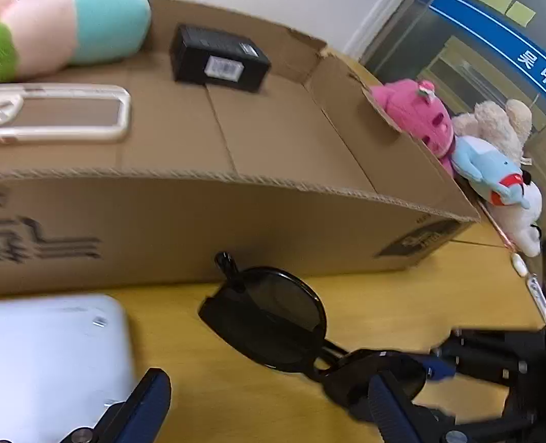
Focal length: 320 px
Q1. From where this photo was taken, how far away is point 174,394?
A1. 126 millimetres

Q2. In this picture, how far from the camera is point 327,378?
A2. 156 millimetres

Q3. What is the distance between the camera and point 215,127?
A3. 273 millimetres

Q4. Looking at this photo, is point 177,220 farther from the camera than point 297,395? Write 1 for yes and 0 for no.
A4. 0

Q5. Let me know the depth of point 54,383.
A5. 86 millimetres

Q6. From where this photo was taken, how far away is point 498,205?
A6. 531 millimetres

